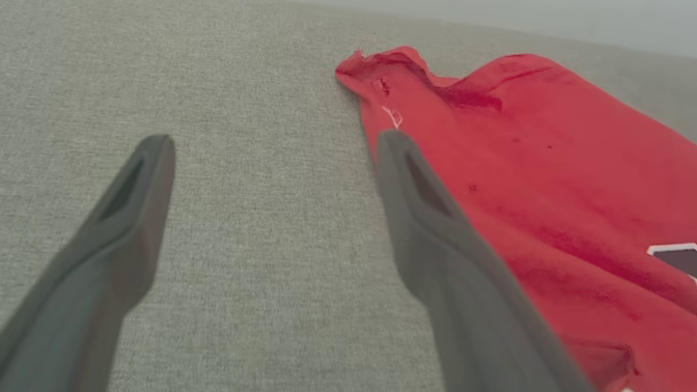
Q1. Of the point at (124, 254) and the point at (253, 184), is the latter farther from the camera?
A1. yes

Q2. Can you tell how far the point at (106, 29) is from the camera? Report lengths in cm. Leave out the unit.
A2. 31.8

Q3. Tell me the distance from the viewpoint to the point at (603, 252). Report lengths in cm. Leave out the unit.
A3. 26.6

